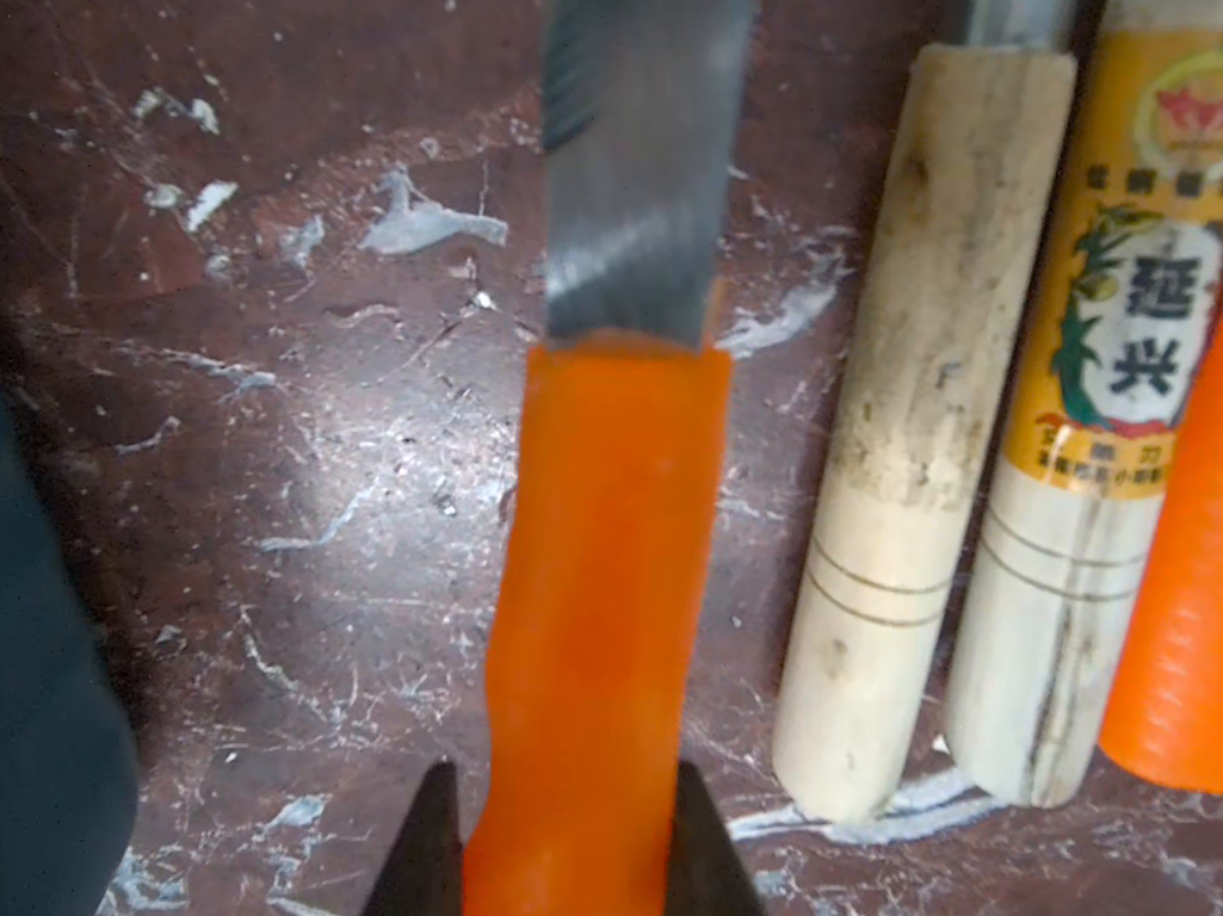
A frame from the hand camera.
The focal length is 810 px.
[request] i need the depth for the labelled wooden handle seen at 986,110
Measure in inches. Tell me briefly.
[reply] About 4.3 inches.
[request] How long does the labelled wooden handle seen at 986,110 measure from end to end (inches)? Tell me briefly.
[reply] I'd say 4.9 inches.
